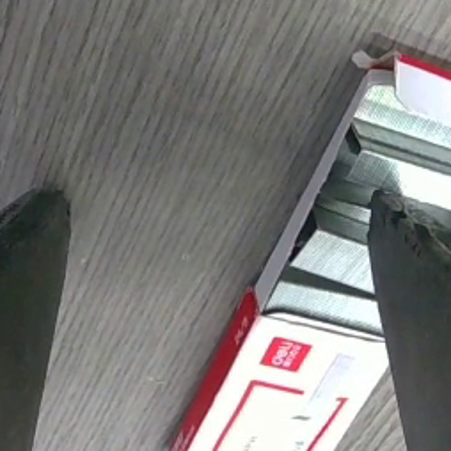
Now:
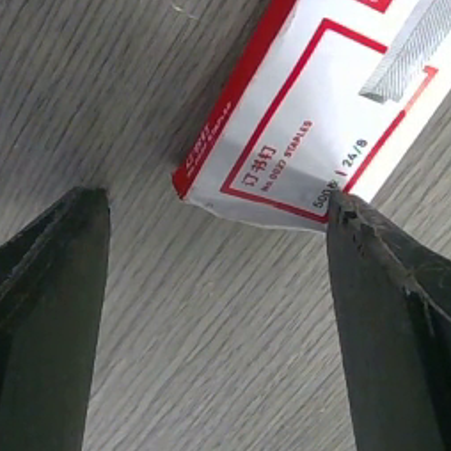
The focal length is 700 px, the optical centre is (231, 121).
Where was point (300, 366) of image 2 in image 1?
out of view
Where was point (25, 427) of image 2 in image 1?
on the gripper
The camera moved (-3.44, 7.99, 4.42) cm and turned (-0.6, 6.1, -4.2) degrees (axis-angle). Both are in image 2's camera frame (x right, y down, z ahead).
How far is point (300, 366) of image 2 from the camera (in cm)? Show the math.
Match in image 1: out of view, so can't triangulate
Depth ≈ 19.4 cm
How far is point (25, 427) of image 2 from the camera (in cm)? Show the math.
Match in image 1: it moves with the camera, so can't triangulate
Depth ≈ 8.8 cm
